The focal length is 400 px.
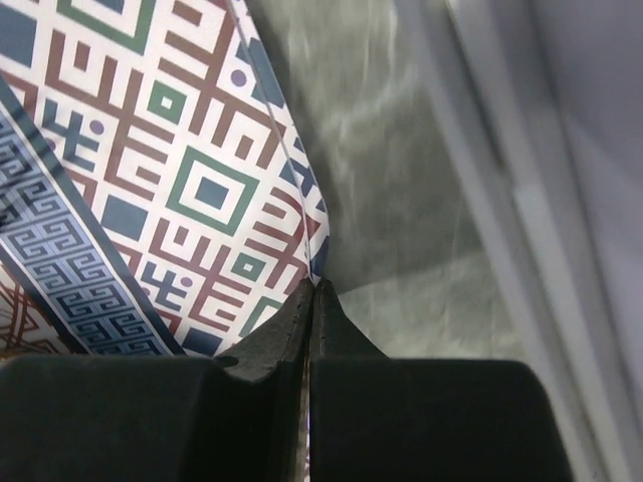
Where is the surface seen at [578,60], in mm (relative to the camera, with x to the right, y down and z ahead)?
(66, -48, 104)

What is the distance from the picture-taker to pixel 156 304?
152 mm

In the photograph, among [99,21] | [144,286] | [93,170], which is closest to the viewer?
[99,21]

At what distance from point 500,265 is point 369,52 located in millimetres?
84

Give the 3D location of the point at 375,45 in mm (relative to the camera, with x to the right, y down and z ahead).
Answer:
(12, -52, 106)

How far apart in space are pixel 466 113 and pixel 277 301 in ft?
0.298

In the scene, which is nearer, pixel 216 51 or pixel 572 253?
pixel 216 51

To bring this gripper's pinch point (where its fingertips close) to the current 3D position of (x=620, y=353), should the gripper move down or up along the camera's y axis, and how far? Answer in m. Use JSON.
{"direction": "down", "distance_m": 0.028}

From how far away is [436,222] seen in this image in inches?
5.20

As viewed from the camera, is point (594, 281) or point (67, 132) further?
point (594, 281)

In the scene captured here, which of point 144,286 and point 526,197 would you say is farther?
point 144,286

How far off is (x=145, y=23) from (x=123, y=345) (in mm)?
123

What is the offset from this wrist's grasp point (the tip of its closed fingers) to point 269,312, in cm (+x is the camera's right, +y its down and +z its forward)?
(-1.7, 1.0, 0.2)

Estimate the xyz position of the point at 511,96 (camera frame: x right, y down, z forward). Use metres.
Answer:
(0.051, -0.040, 0.111)

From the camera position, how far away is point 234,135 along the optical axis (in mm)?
117

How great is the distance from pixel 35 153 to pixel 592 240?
18.3cm

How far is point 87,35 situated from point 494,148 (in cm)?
11.8

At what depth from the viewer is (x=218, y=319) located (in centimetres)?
15.4

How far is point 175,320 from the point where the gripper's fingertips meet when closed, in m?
0.057

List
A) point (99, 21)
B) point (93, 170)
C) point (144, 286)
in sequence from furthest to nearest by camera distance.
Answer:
point (144, 286) > point (93, 170) > point (99, 21)

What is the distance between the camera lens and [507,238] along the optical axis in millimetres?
133

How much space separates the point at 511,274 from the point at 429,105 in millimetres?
68

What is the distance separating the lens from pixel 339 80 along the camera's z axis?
11.1 cm

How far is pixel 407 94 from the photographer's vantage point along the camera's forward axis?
11.2 cm

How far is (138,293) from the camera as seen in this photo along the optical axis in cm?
15.0

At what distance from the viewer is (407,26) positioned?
10.3 centimetres

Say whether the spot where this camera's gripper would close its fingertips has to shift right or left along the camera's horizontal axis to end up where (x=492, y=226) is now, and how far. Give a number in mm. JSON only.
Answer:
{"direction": "right", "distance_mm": 60}
